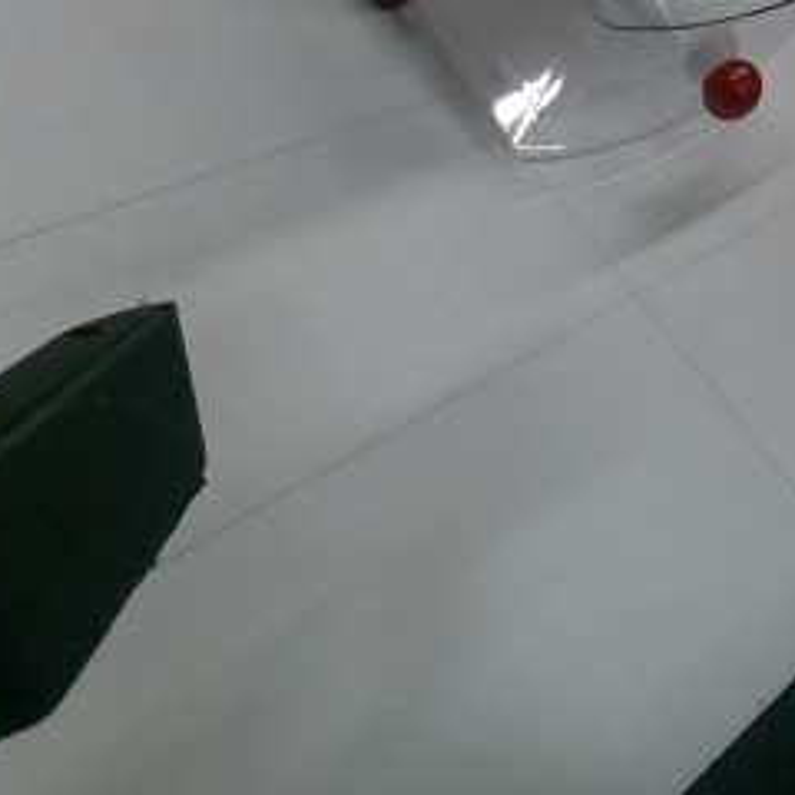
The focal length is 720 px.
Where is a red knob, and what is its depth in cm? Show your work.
Position in the image: (730, 87)
Edge pixels: (703, 89), (760, 89)
Span in pixels = 760 − 703 = 57 px
True span ≈ 1.6 cm
Depth = focal length × true span ÷ span in pixels = 720 × 1.6 ÷ 57 = 20.2 cm
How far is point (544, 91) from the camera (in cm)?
24.9
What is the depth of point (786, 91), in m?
0.281
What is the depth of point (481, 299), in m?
0.205
